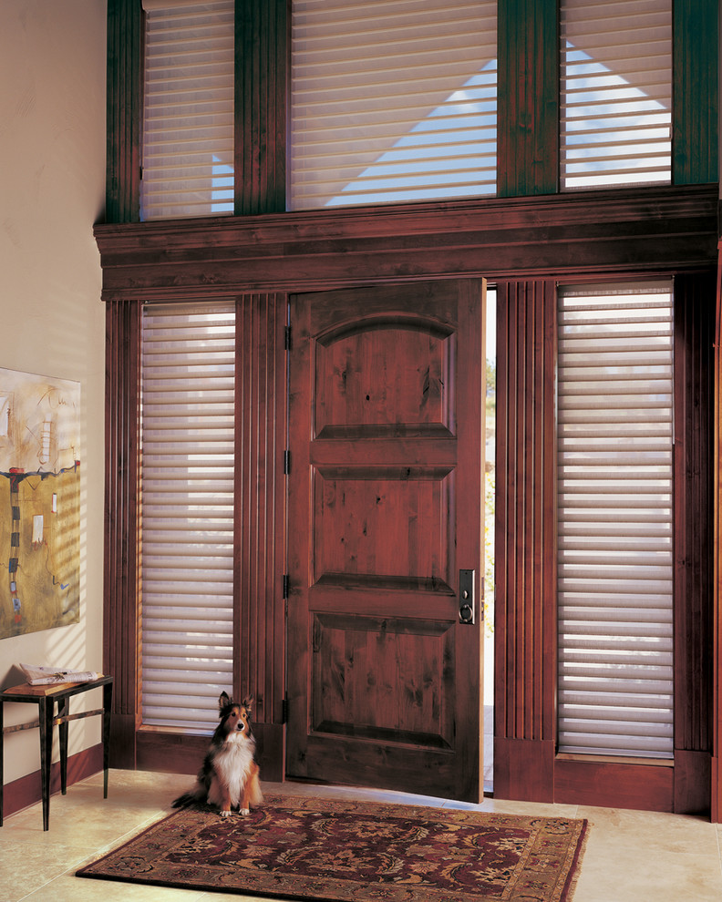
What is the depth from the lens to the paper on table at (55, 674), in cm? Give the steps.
Edges: (18, 667), (102, 676)
True span across the view ≈ 35.9 cm
Span in the image = √((102 - 18)² + (676 - 667)²) = 84 px
Focal length ≈ 910 px
Depth = focal length · true span / span in the image = 910 · 35.9 / 84 = 388.9 cm
